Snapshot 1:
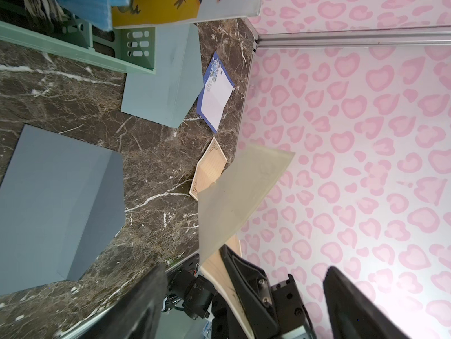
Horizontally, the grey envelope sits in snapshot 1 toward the left.
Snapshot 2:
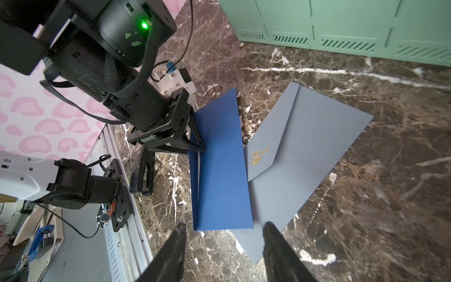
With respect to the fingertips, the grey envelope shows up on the right side of the frame.
